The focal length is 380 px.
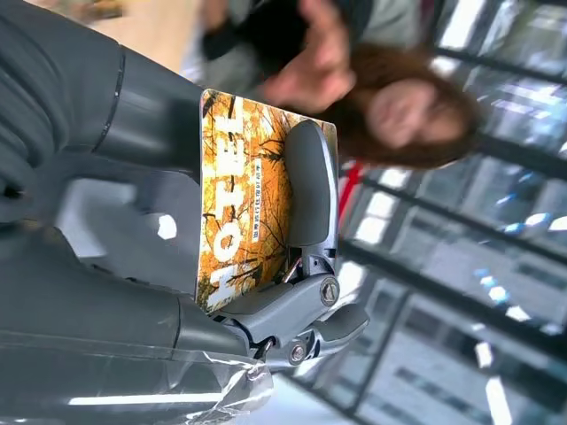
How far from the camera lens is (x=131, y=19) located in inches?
21.73

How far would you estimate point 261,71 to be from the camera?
0.91 meters

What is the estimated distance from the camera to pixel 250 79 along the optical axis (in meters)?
0.92

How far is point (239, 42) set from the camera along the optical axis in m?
0.88

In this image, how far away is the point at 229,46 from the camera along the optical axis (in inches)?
34.20
